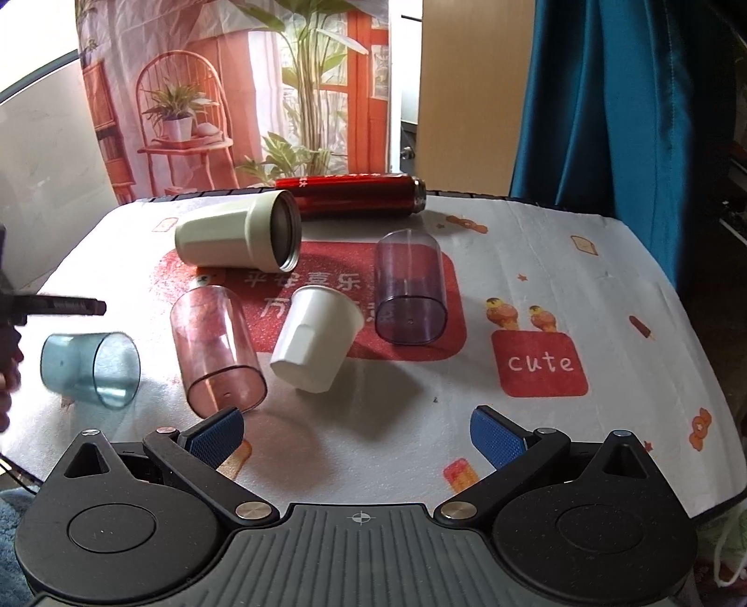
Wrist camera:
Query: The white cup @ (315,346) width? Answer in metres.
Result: 0.054 metres.
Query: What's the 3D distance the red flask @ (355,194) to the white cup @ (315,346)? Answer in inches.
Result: 10.5 inches.
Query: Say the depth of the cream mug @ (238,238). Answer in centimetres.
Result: 31.4 centimetres.
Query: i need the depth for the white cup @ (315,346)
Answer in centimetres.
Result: 24.5 centimetres.
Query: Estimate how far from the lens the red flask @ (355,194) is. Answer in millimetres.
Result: 433 millimetres.
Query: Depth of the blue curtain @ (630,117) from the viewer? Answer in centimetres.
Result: 34.1 centimetres.
